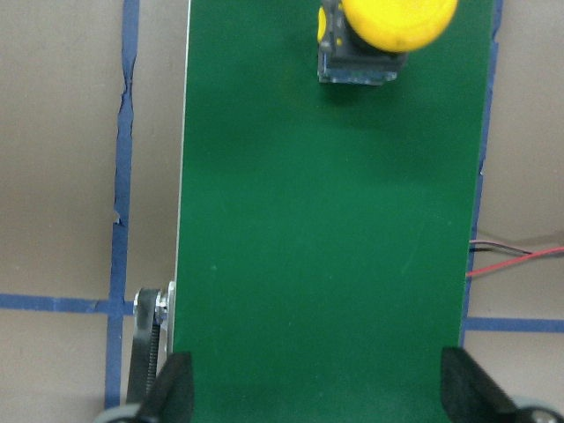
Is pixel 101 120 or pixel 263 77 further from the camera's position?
pixel 101 120

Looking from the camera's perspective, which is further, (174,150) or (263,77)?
(174,150)

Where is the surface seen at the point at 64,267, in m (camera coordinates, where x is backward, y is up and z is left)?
(-0.268, -0.039, 0.147)

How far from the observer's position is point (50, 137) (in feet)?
0.85

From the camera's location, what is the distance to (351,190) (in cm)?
20.6

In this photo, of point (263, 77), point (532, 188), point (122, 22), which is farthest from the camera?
point (532, 188)

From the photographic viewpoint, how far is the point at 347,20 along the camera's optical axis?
0.16m

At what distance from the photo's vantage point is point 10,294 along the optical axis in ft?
0.88

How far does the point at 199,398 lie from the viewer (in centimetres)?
20.9

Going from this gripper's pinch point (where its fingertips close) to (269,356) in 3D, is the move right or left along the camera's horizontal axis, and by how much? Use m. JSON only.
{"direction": "left", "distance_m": 0.020}

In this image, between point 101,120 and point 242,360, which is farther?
point 101,120

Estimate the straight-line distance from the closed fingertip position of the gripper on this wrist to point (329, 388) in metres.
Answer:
0.07

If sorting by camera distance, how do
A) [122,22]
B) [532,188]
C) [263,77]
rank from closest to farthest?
[263,77]
[122,22]
[532,188]

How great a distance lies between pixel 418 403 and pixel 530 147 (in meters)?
0.19

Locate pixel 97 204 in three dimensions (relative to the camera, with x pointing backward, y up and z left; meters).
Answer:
(-0.266, 0.003, 0.124)

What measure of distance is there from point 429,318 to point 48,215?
9.52 inches

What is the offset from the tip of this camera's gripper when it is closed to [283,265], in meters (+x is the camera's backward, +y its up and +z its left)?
(-0.047, 0.031, 0.013)

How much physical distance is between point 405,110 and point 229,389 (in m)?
0.17

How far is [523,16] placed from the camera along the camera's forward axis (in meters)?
0.28

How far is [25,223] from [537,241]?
35.0cm

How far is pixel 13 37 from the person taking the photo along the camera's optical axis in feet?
0.83

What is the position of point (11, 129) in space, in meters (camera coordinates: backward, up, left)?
(-0.258, 0.051, 0.176)

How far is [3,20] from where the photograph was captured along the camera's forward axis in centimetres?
25.2

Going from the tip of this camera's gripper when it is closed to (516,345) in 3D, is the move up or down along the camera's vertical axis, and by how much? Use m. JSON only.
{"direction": "down", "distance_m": 0.039}

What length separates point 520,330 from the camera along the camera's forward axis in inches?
11.59

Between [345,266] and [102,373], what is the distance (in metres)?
0.19

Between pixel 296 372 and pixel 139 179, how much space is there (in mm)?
156
